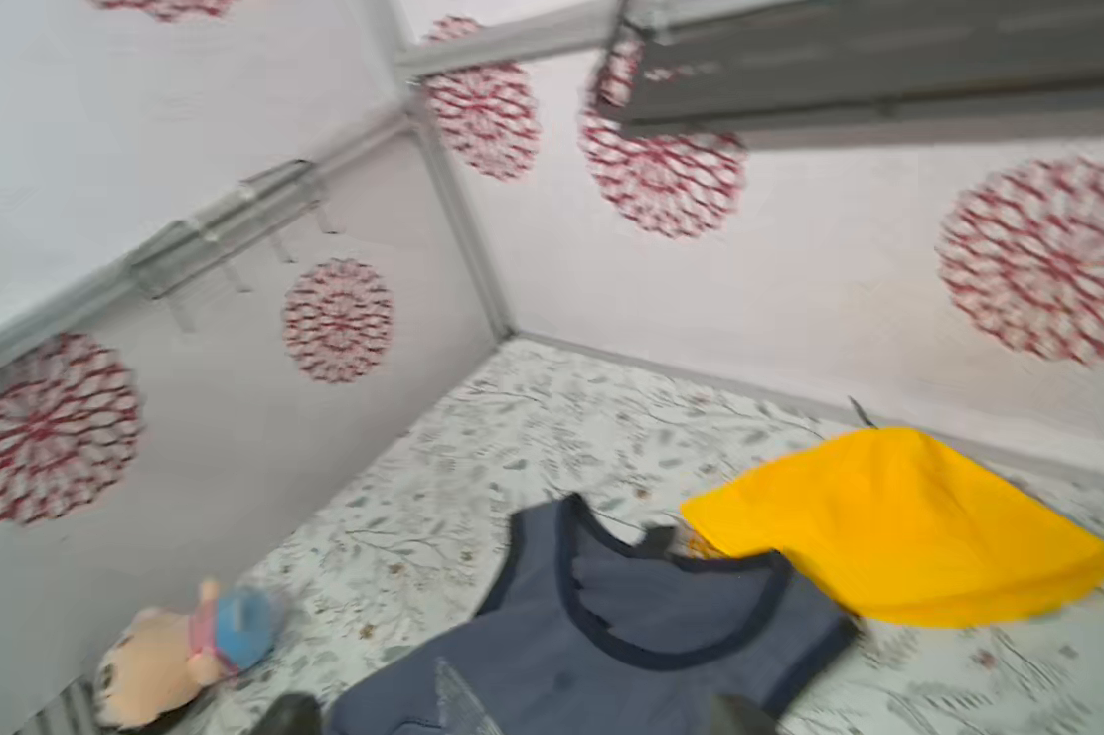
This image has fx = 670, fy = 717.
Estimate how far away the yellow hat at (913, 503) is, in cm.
59.2
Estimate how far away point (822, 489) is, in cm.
60.9
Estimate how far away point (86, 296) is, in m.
0.74
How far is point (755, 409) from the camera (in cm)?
75.9
